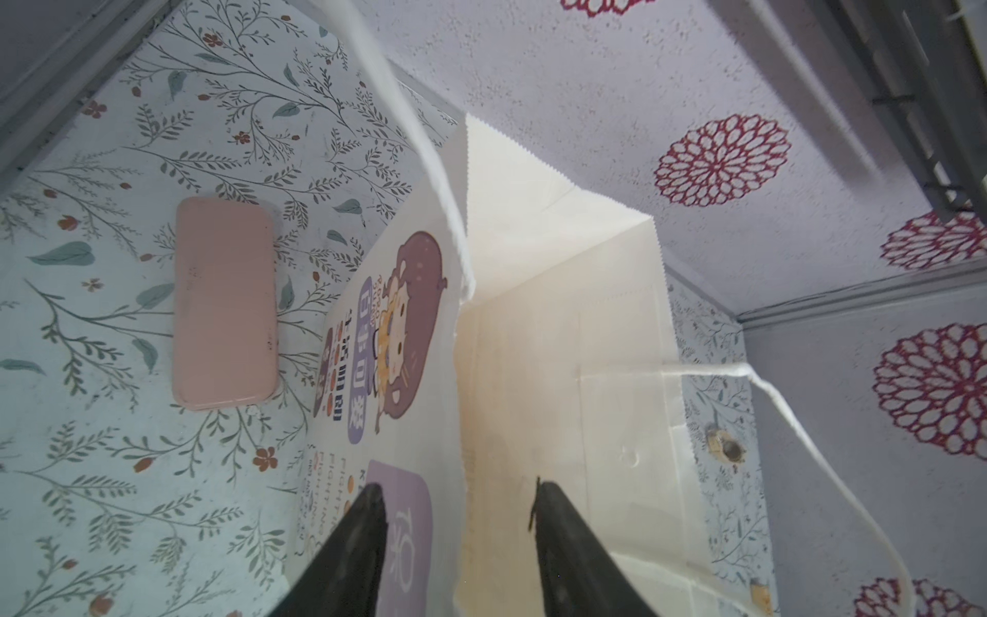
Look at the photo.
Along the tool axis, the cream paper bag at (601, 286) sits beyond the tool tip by 11 cm.
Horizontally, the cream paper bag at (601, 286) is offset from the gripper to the right.
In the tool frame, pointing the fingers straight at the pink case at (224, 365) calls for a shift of 19 cm to the left and 7 cm down.
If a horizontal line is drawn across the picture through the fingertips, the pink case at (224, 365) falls above it.
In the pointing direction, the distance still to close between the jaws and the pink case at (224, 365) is 16 cm.
